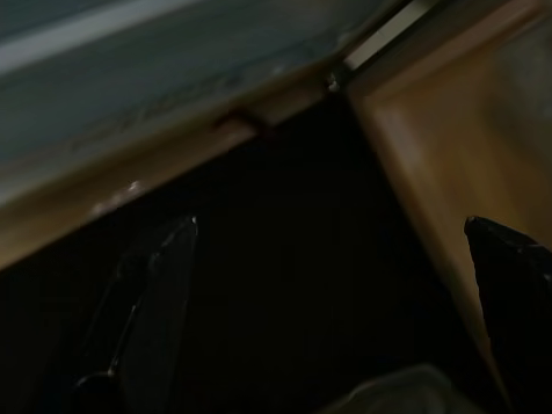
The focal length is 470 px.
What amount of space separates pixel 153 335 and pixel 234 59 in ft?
1.127

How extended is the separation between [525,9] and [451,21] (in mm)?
79

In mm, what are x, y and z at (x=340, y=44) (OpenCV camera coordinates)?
(70, -177, 504)

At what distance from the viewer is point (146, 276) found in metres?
0.080

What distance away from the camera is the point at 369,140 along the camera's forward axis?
58.5 centimetres

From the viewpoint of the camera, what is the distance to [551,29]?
1.052 ft

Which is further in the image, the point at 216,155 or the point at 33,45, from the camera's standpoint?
the point at 216,155

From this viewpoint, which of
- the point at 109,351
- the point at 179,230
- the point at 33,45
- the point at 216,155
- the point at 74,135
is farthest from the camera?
the point at 216,155

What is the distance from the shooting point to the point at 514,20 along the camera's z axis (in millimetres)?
347

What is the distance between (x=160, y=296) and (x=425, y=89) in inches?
18.14

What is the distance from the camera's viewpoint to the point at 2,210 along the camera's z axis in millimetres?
453

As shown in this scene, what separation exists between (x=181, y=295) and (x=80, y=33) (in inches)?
7.83

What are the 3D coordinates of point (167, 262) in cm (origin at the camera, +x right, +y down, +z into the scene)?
(-2.0, 1.0, 8.8)

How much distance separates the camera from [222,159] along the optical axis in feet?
1.915

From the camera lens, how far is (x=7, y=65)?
0.770ft

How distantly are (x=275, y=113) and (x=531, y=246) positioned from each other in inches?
20.59

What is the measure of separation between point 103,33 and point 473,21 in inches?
11.64

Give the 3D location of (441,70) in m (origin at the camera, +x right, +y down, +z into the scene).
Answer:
(0.160, -0.133, 0.444)

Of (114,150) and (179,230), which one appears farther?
(114,150)

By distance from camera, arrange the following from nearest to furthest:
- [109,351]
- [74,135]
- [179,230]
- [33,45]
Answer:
[109,351], [179,230], [33,45], [74,135]

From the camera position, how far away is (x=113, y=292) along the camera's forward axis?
77mm

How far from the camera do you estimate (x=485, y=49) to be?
1.257 ft
